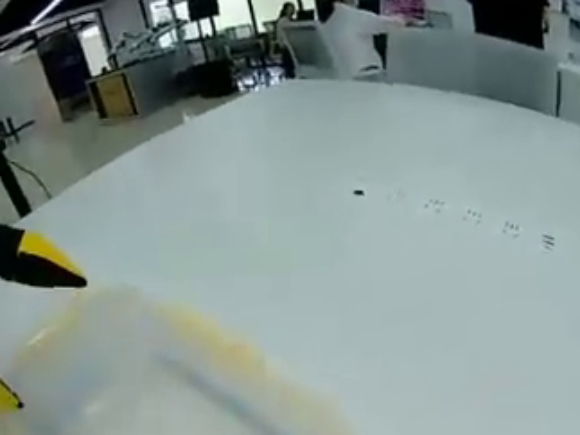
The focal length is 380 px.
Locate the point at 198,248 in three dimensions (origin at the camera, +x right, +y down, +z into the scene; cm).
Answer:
(-8.9, 3.0, 36.2)

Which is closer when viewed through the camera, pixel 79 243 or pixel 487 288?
pixel 487 288

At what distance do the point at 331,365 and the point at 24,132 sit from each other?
5969 millimetres

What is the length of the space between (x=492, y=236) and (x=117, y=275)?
0.368 m

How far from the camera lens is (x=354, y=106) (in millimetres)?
748

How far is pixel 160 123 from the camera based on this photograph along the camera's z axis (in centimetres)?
365.6

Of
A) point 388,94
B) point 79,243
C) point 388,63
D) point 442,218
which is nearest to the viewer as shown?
point 442,218

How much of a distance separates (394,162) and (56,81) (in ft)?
19.279

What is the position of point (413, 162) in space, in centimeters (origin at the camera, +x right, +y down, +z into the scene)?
(16.4, -7.8, 48.4)

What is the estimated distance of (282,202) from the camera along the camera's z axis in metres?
0.419

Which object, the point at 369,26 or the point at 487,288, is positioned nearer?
the point at 487,288

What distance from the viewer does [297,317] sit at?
0.268 m

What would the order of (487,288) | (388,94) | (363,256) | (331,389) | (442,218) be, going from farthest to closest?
(388,94) → (442,218) → (363,256) → (487,288) → (331,389)

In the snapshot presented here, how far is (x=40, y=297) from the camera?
329 mm

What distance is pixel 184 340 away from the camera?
0.258 meters

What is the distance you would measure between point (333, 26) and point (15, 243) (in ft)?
6.663

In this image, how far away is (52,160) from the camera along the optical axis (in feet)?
11.252

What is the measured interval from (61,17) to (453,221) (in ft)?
21.068

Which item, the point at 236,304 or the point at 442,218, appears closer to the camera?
the point at 236,304

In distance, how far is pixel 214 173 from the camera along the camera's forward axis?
0.522 m

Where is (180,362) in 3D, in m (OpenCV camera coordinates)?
(-0.076, 0.100, 0.242)

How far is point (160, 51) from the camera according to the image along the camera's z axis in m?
4.375

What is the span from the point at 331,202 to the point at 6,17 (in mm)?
5955
